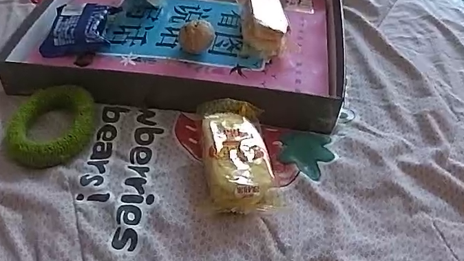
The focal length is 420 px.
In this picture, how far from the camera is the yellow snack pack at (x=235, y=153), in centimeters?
Around 27.4 cm.
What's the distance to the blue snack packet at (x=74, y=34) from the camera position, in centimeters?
36.8 cm from the camera.
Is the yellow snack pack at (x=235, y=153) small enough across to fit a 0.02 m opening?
No.
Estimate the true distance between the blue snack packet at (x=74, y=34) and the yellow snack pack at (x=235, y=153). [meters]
Close to 0.214 m.
